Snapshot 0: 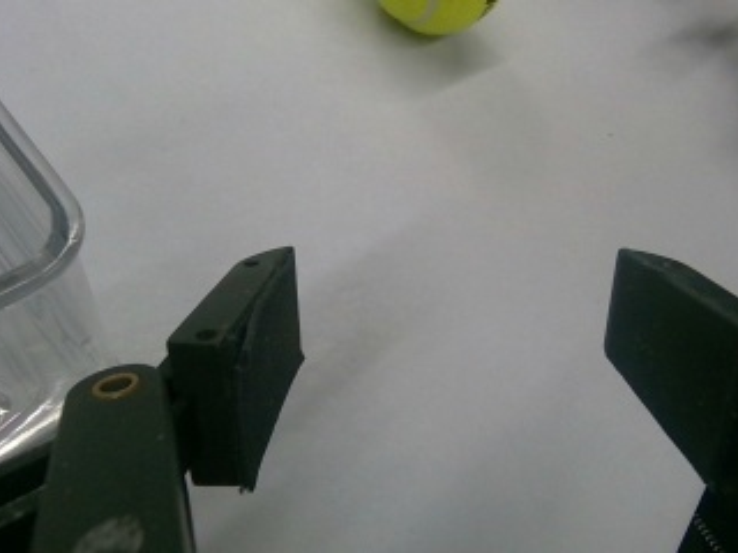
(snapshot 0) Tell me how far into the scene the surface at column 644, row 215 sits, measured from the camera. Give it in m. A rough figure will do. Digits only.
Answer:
0.22
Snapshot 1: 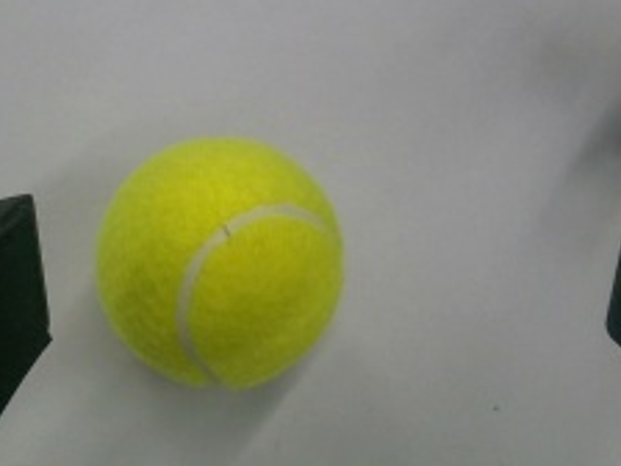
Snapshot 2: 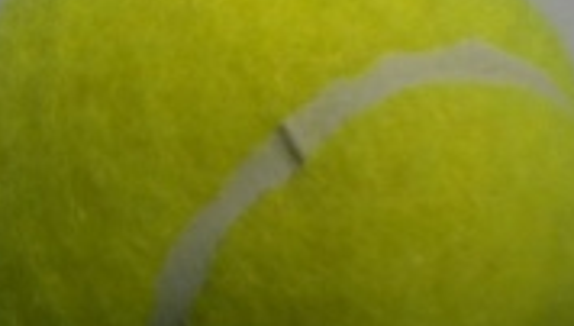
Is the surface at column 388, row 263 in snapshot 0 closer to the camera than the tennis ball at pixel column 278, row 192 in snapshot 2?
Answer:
no
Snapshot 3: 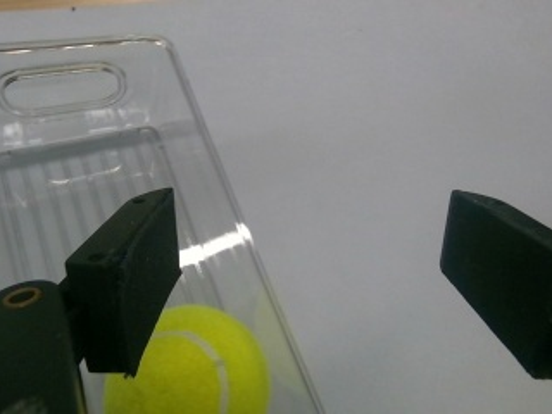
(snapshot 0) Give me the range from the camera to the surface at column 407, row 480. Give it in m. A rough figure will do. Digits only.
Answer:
0.14
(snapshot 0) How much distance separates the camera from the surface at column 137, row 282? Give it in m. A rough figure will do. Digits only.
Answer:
0.14
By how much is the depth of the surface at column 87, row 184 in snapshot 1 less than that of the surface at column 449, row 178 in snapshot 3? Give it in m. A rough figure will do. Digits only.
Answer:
0.11
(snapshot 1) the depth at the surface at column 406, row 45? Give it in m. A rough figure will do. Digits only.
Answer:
0.27
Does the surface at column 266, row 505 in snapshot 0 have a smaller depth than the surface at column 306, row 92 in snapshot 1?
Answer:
yes
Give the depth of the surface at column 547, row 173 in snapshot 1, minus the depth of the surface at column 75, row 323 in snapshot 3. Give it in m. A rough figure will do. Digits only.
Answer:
0.21
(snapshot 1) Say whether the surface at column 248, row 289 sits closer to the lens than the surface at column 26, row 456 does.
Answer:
yes
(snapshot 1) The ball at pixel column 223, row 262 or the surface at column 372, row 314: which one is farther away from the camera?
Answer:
surface at column 372, row 314
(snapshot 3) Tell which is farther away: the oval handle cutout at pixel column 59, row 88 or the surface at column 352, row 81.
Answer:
surface at column 352, row 81
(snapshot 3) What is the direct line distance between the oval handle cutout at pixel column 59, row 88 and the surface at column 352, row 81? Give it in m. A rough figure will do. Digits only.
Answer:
0.22
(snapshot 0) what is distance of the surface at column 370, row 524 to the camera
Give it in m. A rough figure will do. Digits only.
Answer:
0.13
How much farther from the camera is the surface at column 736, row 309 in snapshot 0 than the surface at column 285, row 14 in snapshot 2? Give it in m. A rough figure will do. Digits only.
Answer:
0.03
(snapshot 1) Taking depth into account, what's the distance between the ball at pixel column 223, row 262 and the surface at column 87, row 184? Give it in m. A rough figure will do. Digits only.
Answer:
0.08
